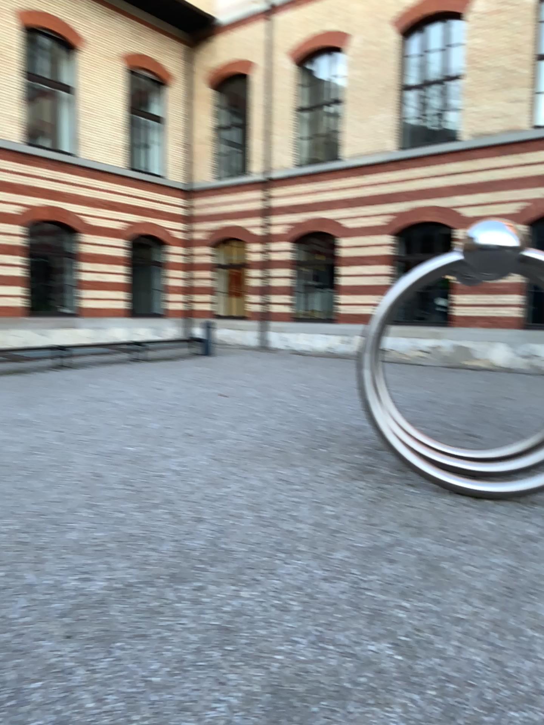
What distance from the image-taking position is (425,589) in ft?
10.6

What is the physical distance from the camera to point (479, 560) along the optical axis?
359 cm

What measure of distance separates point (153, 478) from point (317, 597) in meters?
2.20

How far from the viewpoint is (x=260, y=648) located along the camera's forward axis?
267 cm

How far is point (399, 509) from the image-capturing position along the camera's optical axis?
4.46 meters

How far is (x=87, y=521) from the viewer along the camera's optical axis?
13.3ft

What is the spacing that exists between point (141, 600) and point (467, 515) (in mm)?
2466

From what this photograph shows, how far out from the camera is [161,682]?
2434 millimetres

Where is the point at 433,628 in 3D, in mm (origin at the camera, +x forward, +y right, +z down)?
(2848, 774, 1305)

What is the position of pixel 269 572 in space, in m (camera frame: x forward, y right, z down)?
(3.38, -0.01, 1.23)

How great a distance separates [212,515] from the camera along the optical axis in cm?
422

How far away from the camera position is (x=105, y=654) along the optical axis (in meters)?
2.60

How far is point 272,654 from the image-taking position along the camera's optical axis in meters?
2.64

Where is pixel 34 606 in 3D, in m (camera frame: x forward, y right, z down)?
(2.97, -1.17, 1.25)
